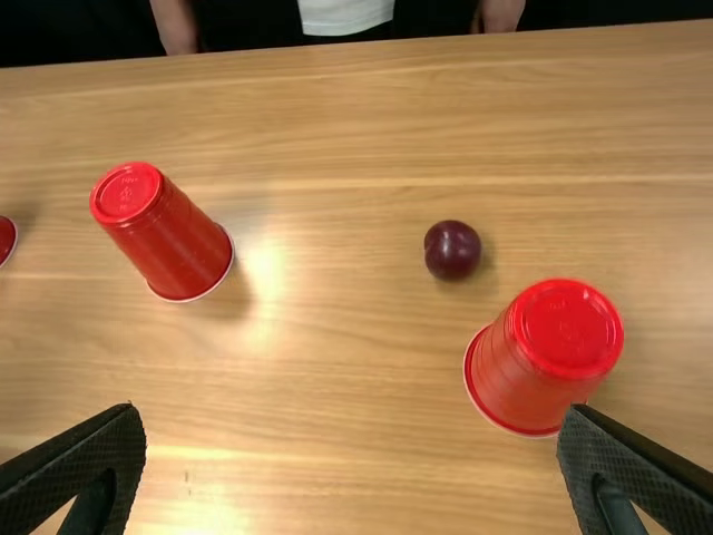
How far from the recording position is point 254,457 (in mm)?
348

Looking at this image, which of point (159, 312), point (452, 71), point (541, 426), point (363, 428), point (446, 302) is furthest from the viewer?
point (452, 71)

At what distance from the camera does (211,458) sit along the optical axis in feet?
1.16

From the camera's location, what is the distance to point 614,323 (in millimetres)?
245

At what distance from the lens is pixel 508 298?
38.0 centimetres

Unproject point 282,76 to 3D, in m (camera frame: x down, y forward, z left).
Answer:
(-0.250, 0.557, 0.087)

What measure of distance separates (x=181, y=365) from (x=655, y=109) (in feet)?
1.78

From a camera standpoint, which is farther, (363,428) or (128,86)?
(128,86)

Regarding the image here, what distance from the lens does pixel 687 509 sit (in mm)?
59

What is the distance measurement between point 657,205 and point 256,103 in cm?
45.4

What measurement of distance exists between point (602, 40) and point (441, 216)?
0.31 m

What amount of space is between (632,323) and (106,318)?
48.3 cm

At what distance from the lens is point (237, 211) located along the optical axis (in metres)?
0.47

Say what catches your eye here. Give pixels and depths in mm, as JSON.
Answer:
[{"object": "small dark purple ball", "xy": [453, 249], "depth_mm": 363}]

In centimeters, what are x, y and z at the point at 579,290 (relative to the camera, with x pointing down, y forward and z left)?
(1.3, 25.7, -13.8)

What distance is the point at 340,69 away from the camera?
547mm

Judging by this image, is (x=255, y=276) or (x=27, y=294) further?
(x=27, y=294)

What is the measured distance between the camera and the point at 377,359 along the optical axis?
371 millimetres
